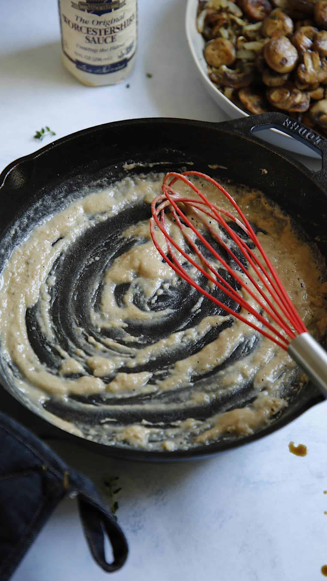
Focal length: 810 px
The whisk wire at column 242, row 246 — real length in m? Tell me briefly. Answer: Somewhere around 0.14 meters.
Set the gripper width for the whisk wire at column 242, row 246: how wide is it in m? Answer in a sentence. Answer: That'd be about 0.06 meters.
